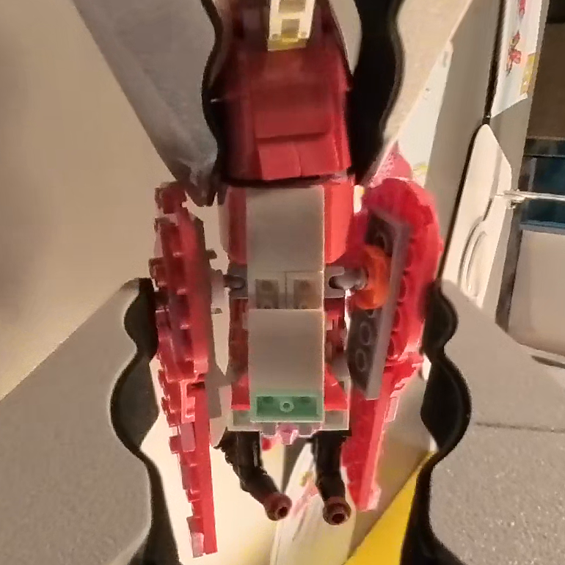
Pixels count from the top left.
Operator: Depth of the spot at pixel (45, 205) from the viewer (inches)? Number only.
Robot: 6.9
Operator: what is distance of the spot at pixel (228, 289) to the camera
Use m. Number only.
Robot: 0.136
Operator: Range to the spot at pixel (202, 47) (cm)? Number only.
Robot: 10.9
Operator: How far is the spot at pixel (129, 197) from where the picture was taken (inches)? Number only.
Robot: 7.9
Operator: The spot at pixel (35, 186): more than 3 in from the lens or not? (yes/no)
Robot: Yes.
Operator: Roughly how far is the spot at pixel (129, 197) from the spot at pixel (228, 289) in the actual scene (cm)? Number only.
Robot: 8.1
